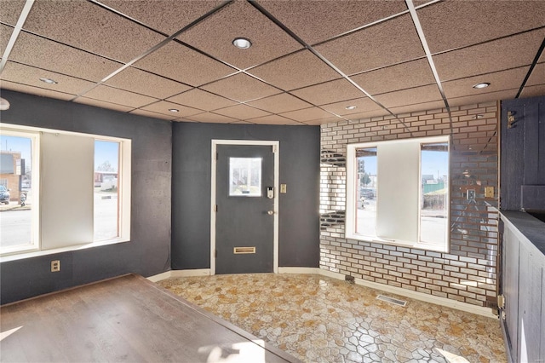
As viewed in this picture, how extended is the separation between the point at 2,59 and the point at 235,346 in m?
2.92

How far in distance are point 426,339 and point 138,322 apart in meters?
2.81

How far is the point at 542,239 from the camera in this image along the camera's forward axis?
137 centimetres

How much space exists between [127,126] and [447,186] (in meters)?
4.52

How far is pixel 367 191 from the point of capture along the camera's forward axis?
420 cm

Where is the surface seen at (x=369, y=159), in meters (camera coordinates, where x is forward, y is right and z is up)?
(4.15, 1.55, 0.35)

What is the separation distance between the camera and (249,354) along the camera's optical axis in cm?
194

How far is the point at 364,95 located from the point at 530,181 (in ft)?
6.73

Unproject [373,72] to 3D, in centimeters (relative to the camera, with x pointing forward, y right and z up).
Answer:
(224, 87, 94)

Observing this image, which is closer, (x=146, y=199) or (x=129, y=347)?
(x=129, y=347)

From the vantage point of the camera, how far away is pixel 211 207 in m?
4.45

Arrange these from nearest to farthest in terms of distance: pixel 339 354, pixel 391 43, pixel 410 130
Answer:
pixel 391 43 → pixel 339 354 → pixel 410 130

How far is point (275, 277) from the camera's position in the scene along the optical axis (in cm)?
434

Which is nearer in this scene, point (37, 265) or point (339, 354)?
point (339, 354)

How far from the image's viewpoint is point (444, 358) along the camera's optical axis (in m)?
2.35

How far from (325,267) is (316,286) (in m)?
0.55

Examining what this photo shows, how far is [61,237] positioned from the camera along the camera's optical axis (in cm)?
329

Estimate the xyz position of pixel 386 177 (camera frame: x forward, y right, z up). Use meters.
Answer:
(3.91, 1.71, 0.06)

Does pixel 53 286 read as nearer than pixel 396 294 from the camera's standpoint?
Yes

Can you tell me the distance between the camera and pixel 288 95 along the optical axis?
113 inches

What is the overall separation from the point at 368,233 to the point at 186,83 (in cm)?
342

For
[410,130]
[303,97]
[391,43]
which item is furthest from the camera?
[410,130]

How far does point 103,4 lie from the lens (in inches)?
55.2
